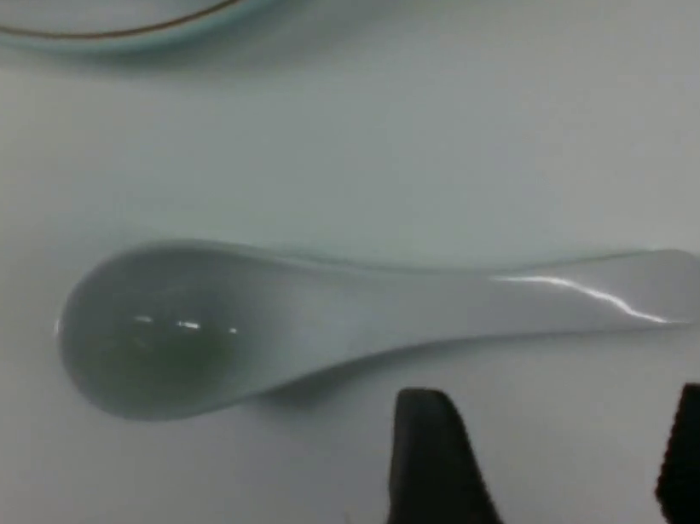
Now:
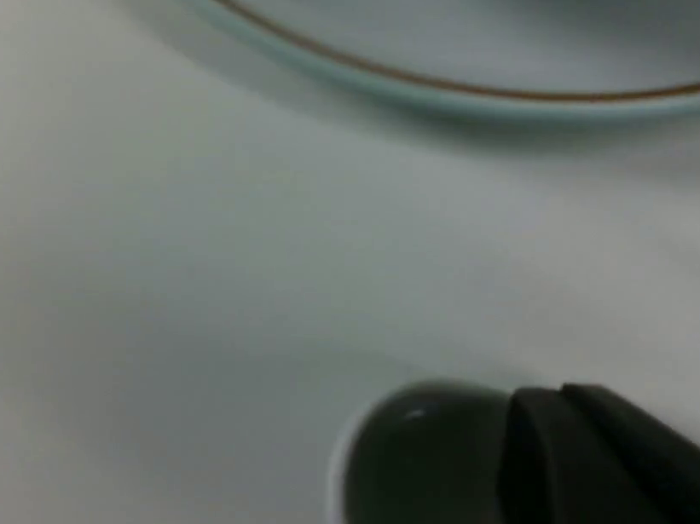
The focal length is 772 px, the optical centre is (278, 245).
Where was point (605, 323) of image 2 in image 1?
[259, 162]
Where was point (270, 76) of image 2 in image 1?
[9, 42]
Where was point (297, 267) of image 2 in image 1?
[56, 169]
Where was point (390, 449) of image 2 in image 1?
[140, 275]
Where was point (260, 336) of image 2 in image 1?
[41, 220]
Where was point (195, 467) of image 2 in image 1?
[18, 316]
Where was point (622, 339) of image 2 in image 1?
[271, 170]
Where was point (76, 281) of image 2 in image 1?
out of view
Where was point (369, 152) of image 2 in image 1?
[86, 81]
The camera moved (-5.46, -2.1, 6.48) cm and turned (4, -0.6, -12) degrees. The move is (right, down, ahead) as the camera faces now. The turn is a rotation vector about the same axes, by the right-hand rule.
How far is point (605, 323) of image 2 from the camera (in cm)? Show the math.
Match in image 1: (259, 162)
Lens distortion: small
Corrected for the turn = (259, 162) rotated by (-4, 0.6, 12) degrees = (279, 215)
Parallax in x = 279 - 605 = -326 px
Pixels from centre = 279 - 278 = 1 px
Depth = (focal length * move right - pixels from centre * move ahead) / parallax = (772 * (-5.46) - 1 * 6.48) / (-326) = (-4215.12 - 6.48) / (-326) = -4221.6 / (-326) = 12.9 cm
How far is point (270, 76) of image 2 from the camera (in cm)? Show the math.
Match in image 1: (9, 42)
Lens distortion: small
Corrected for the turn = (9, 42) rotated by (-4, 0.6, 12) degrees = (64, 50)
Parallax in x = 64 - 270 = -206 px
Pixels from centre = 64 - 278 = -214 px
Depth = (focal length * move right - pixels from centre * move ahead) / parallax = (772 * (-5.46) - (-214) * 6.48) / (-206) = (-4215.12 - (-1386.72)) / (-206) = -2828.4 / (-206) = 13.7 cm
